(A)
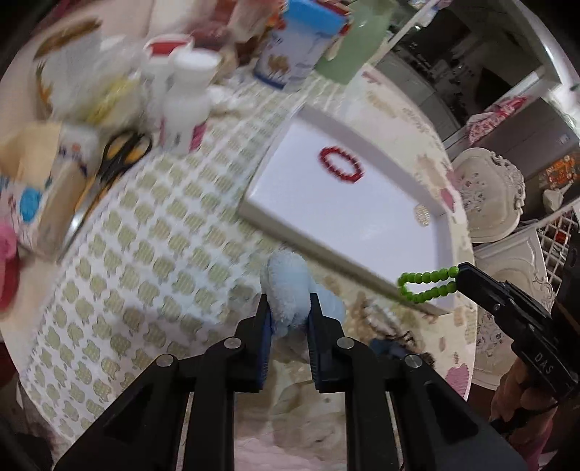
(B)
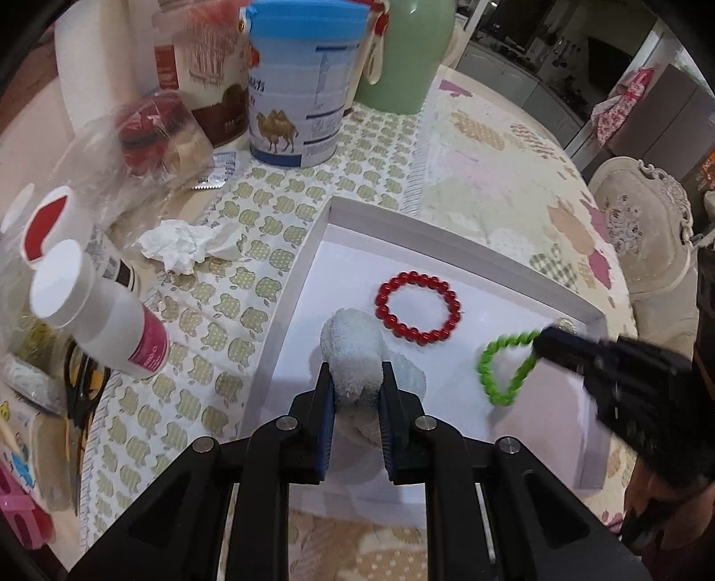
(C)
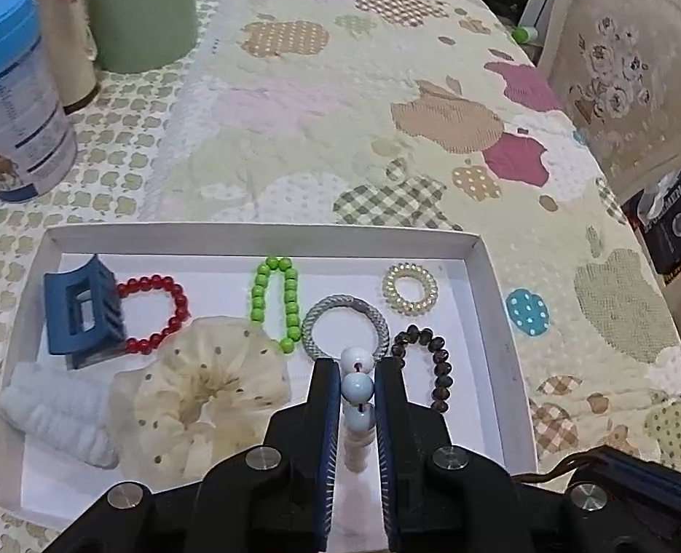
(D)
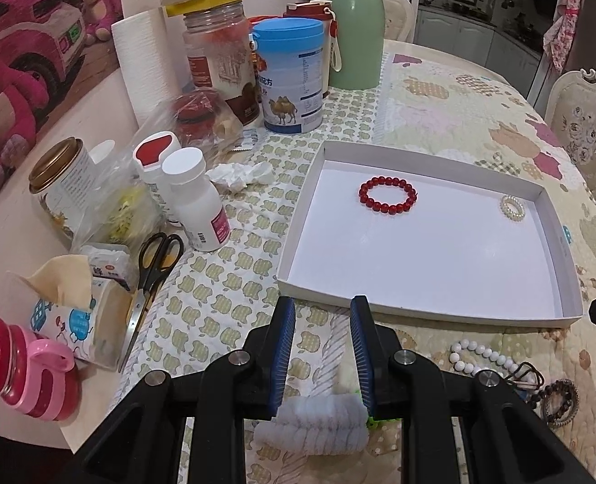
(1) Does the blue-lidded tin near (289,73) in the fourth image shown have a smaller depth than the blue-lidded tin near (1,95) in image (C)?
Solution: No
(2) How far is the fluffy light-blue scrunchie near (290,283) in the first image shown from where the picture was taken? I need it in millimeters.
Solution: 109 mm
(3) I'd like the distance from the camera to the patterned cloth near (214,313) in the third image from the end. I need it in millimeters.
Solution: 177 mm
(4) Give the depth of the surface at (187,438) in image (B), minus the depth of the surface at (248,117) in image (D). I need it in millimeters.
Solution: -304 mm
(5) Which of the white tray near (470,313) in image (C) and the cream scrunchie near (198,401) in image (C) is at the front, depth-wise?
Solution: The cream scrunchie
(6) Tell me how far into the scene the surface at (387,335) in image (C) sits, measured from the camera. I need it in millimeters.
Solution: 306 mm
